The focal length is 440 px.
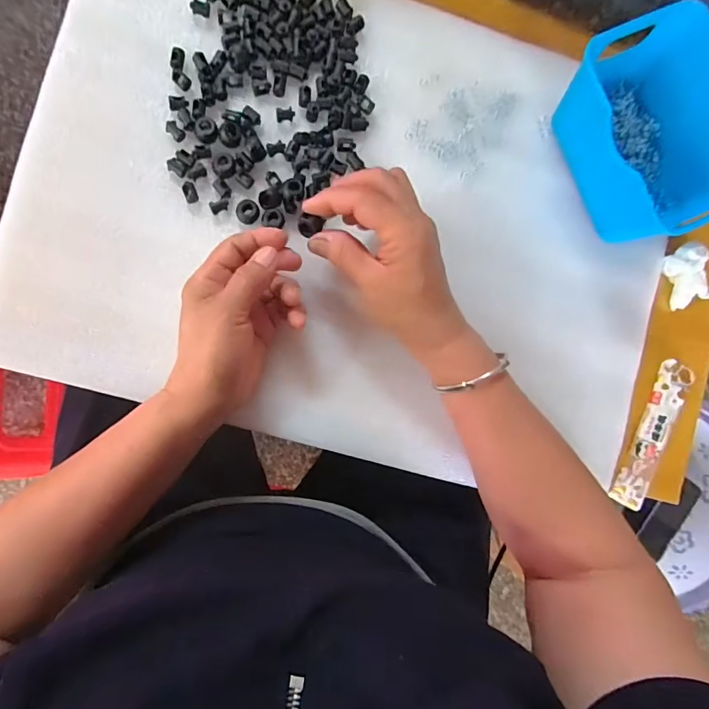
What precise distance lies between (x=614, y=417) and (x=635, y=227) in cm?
15.3

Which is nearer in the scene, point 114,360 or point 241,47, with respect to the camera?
point 114,360

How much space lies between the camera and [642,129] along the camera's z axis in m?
0.405

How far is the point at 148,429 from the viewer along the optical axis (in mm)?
279

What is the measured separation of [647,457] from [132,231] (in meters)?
0.462

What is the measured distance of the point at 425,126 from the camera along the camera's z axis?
1.278ft

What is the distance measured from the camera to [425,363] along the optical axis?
1.090 ft

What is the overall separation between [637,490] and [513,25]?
448 millimetres

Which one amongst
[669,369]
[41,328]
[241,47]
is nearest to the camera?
[41,328]

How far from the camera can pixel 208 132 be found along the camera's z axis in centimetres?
35.2

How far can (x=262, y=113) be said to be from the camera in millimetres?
369

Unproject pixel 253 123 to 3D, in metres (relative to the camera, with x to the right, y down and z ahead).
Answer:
(-0.081, -0.177, 0.362)

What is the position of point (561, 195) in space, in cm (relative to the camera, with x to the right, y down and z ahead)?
(17.1, -13.0, 40.5)

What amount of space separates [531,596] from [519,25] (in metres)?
0.513

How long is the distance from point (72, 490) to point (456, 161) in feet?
1.249

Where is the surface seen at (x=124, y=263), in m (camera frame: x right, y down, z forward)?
(-0.175, -0.066, 0.332)

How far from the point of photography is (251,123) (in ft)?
1.185

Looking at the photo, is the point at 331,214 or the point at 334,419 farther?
the point at 334,419

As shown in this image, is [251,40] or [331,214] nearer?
[331,214]

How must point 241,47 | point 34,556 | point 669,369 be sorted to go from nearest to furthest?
1. point 34,556
2. point 241,47
3. point 669,369

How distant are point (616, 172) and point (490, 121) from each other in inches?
4.24

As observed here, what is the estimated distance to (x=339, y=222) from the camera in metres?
0.313

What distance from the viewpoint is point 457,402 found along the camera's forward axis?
0.333 metres
